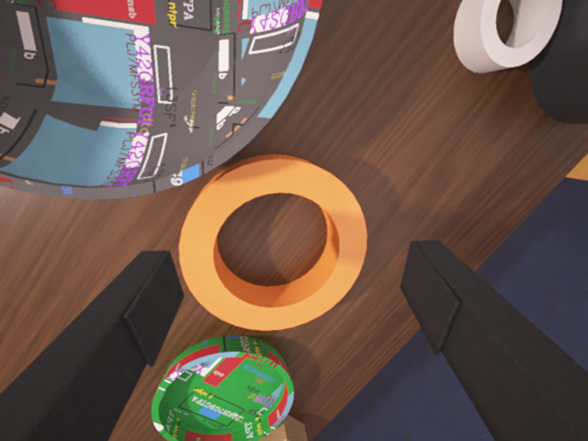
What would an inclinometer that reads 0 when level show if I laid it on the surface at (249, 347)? 83°
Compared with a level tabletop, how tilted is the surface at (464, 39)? 90°
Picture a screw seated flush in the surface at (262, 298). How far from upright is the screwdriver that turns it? 90°
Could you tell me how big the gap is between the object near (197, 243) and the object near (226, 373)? 25 mm
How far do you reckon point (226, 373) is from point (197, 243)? 122 mm
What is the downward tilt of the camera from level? 67°
